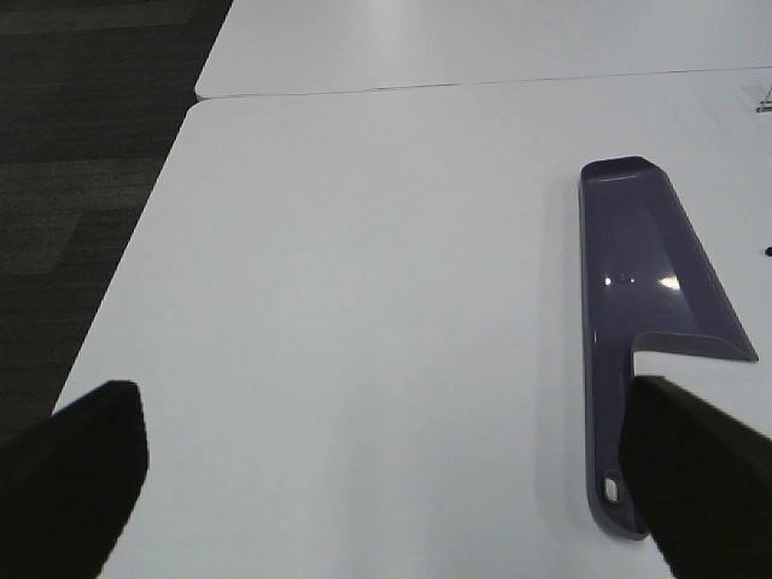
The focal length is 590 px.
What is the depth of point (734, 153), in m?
0.564
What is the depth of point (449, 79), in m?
0.676
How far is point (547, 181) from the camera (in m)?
0.556
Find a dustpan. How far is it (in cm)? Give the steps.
Location: (644, 314)
Edges: (582, 349), (751, 345)
Apparent size = sqrt((751 - 582)^2 + (349 - 345)^2) = 169 px
Physical size ≈ 11.7 cm
Distance from the camera = focal length * physical size / apparent size = 590 * 11.7 / 169 = 40.8 cm
